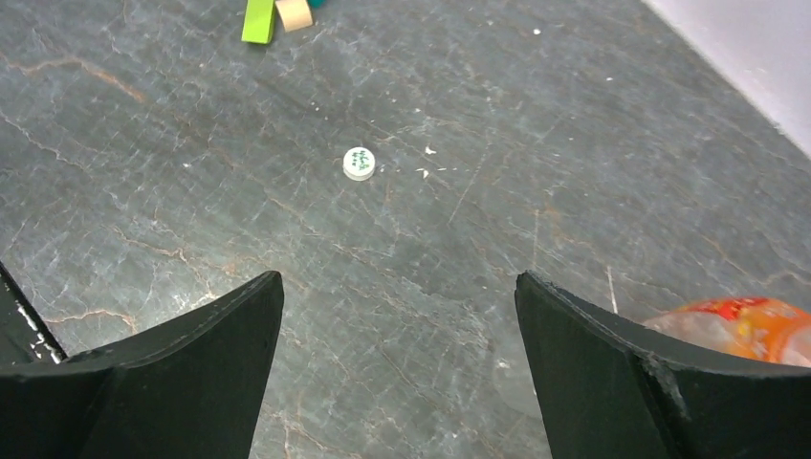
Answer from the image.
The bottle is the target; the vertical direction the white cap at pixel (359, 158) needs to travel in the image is down.
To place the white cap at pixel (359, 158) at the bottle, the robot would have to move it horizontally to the right in the image.
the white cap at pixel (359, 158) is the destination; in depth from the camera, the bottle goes farther
